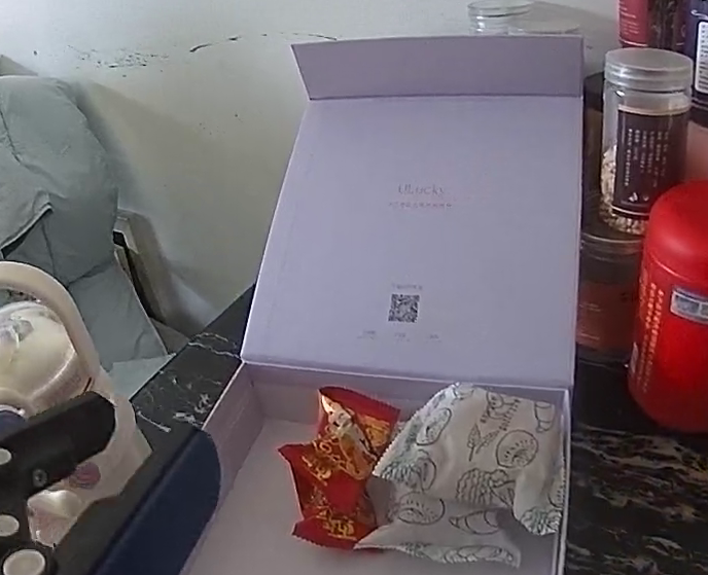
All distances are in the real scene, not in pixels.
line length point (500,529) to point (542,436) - 7 centimetres.
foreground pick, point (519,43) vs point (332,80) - Point (519,43).
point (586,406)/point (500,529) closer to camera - Point (500,529).
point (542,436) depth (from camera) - 32 centimetres.
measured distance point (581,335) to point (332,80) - 28 centimetres.
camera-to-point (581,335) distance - 45 centimetres.
